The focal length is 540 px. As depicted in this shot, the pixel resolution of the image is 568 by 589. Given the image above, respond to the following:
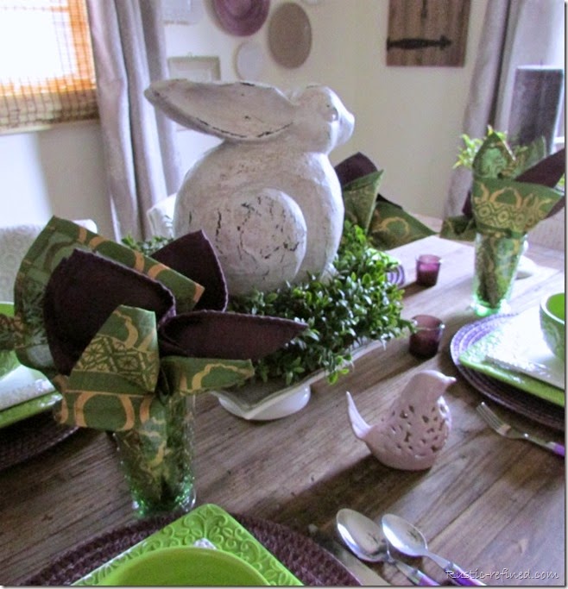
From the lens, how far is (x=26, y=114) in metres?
1.75

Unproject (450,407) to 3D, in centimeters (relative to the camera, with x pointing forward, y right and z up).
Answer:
(67, 20, -14)

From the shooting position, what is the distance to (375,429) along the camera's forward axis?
58cm

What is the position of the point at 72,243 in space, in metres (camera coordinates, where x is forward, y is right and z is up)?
(0.45, -0.18, 0.04)

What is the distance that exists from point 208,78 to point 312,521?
78.2 inches

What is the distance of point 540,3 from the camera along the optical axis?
1880mm

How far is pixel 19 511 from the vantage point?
53cm

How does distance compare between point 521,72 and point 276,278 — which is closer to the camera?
point 276,278

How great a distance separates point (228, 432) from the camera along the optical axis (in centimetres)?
63

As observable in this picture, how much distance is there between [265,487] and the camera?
0.55 meters

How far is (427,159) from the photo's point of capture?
252 centimetres

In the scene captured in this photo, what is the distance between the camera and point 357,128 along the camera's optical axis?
109 inches

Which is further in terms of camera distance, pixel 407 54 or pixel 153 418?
pixel 407 54

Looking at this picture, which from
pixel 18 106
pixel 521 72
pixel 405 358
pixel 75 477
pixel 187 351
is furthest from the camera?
pixel 18 106

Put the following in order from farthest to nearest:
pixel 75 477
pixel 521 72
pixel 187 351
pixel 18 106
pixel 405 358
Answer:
pixel 18 106 → pixel 521 72 → pixel 405 358 → pixel 75 477 → pixel 187 351

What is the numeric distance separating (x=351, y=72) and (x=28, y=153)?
160 centimetres

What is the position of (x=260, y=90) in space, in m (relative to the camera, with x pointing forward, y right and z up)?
(0.63, -0.03, 0.24)

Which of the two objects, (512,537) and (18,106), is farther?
(18,106)

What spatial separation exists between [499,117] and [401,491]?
1.91 m

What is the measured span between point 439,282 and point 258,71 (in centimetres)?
166

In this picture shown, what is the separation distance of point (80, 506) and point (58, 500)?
26mm

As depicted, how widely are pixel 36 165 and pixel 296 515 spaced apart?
1741mm

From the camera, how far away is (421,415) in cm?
56
